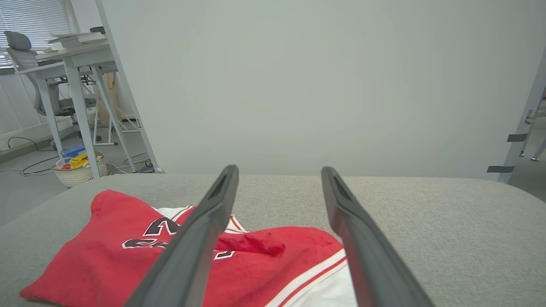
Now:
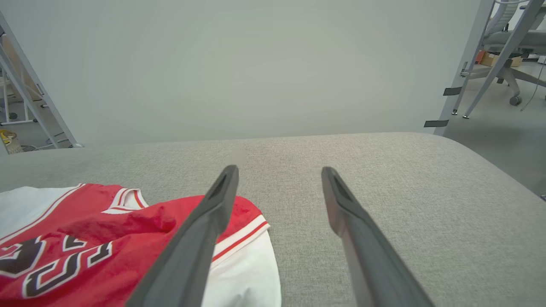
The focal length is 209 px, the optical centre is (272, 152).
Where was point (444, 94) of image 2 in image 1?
[508, 140]
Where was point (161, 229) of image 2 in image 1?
[267, 251]
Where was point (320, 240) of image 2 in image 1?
hidden
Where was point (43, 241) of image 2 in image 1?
hidden
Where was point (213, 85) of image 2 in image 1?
[278, 126]
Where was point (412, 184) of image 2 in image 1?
[481, 233]
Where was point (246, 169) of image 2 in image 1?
[319, 206]
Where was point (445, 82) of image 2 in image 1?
[508, 127]
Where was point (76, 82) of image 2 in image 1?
[166, 119]
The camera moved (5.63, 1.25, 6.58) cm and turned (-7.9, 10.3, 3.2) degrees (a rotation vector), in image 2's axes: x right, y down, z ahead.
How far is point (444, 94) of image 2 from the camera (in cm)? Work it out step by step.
Same point in image 1: (508, 140)
Lens distortion: too large to triangulate
Depth ≈ 54.3 cm
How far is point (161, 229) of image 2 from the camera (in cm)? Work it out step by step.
Same point in image 1: (267, 251)
Lens distortion: small
With the camera's turn undone = (267, 251) rotated by (7.9, -10.3, -3.2) degrees = (235, 220)
Disparity in x = 235 - 161 = 74 px
Pixels from centre = 235 - 272 = -37 px
Depth = (focal length × move right - pixels from centre × move ahead) / disparity = (209 × 5.63 - (-37) × 6.58) / 74 = (1176.67 - (-243.46)) / 74 = 1420.13 / 74 = 19.2 cm
